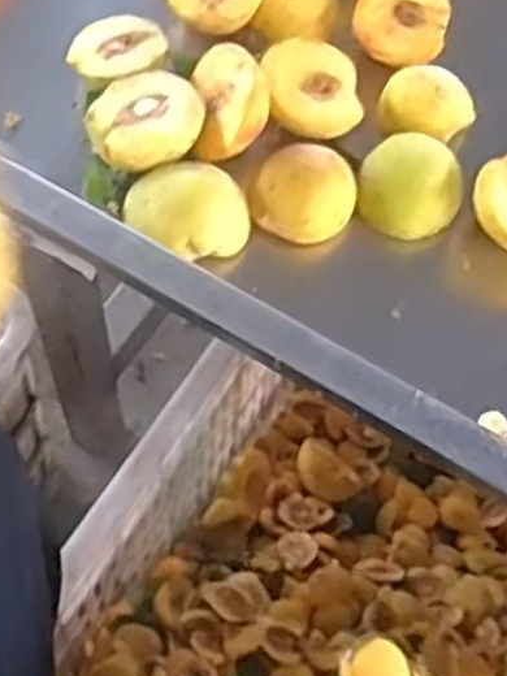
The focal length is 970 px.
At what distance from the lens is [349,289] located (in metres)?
0.529

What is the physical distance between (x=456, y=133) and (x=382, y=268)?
0.107 metres

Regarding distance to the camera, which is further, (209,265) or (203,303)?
(209,265)

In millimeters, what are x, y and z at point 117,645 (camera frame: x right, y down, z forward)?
(-87, 196, 620)

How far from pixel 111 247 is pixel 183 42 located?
0.701 ft

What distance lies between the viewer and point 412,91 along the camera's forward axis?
56.9 centimetres

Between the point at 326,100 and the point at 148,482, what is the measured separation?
257mm

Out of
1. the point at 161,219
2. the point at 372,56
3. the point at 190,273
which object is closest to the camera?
the point at 190,273

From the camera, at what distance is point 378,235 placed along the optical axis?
550 millimetres

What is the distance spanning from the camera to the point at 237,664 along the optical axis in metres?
0.636

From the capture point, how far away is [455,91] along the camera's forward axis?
56.9cm

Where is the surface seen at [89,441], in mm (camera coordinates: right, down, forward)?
(-146, 91, 854)

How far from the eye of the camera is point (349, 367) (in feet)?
1.457

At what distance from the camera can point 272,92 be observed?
548mm

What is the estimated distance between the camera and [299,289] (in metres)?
0.531

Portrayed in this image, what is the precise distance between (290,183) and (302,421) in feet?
1.289

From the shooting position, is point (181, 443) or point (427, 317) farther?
point (181, 443)

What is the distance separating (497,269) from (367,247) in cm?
7.2

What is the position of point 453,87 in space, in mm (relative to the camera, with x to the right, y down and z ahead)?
(117, -147, 570)

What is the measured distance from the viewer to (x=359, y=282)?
20.90 inches

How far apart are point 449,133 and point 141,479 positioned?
0.914 feet

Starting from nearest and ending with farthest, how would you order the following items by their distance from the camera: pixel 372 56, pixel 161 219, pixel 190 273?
pixel 190 273
pixel 161 219
pixel 372 56

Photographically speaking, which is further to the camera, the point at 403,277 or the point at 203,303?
the point at 403,277
